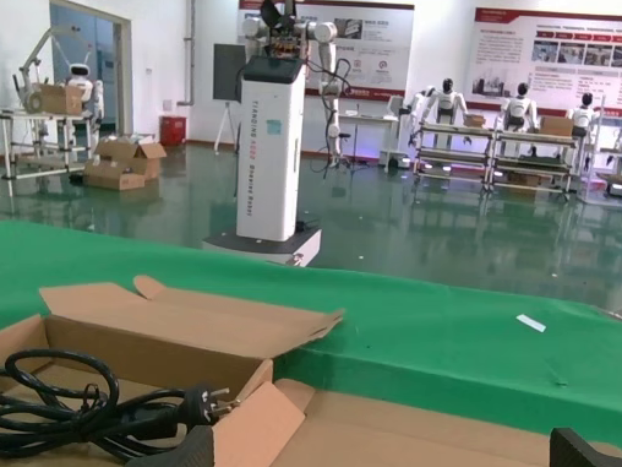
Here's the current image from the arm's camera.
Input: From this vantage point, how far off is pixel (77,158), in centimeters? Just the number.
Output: 529.8
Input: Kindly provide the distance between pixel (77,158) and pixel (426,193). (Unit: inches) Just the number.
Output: 149.0
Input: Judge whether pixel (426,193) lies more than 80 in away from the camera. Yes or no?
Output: yes
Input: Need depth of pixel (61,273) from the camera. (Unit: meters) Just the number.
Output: 0.744
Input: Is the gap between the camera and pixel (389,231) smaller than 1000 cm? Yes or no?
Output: yes
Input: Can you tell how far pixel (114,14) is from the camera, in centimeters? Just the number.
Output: 592.7
